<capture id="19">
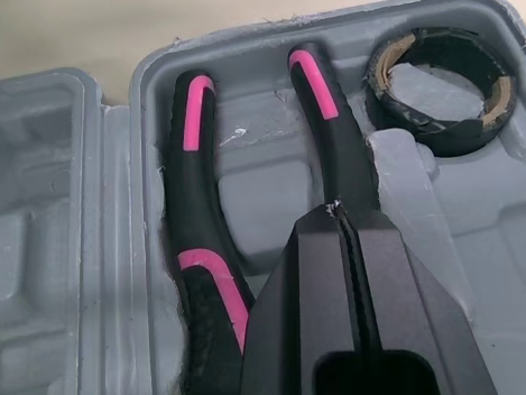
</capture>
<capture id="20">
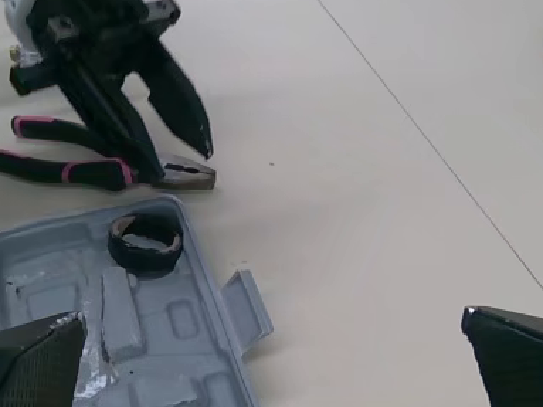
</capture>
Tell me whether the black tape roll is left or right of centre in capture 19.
right
